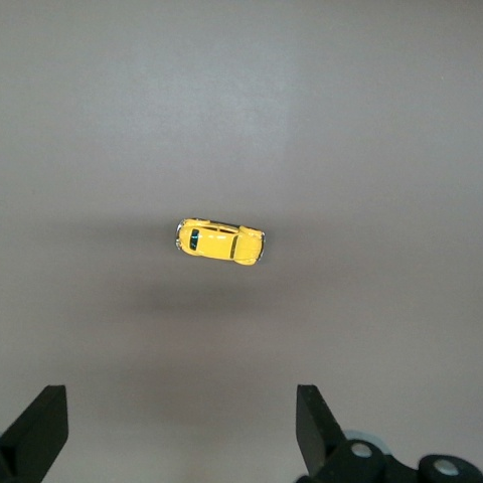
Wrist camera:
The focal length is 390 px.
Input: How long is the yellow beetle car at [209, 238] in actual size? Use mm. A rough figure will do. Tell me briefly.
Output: Around 112 mm long.
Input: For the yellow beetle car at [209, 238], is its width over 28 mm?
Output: Yes.
